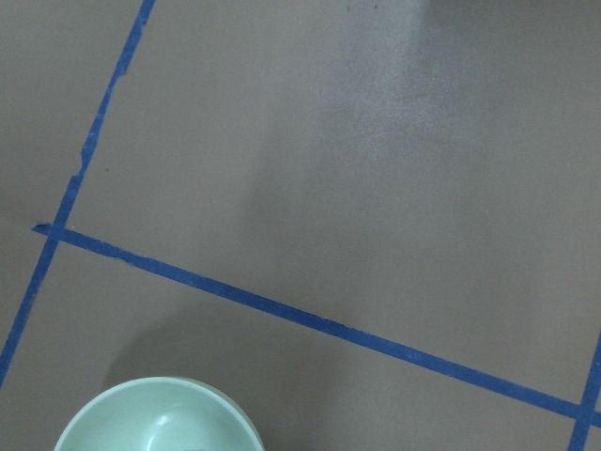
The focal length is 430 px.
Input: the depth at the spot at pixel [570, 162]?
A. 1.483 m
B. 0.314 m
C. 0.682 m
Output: B
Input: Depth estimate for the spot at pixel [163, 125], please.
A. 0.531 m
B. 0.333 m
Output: B
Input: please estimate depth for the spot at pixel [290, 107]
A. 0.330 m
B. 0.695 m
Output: A
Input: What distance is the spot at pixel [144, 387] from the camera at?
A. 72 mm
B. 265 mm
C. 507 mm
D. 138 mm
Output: B
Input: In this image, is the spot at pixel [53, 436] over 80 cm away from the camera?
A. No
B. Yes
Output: A
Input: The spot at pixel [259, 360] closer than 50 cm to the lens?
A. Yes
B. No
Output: A
